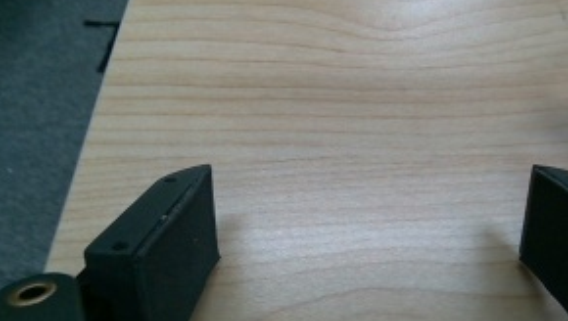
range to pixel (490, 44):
13.2 centimeters
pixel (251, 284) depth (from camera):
10.3 centimeters
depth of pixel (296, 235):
10.8 centimeters
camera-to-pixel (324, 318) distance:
9.8 centimeters
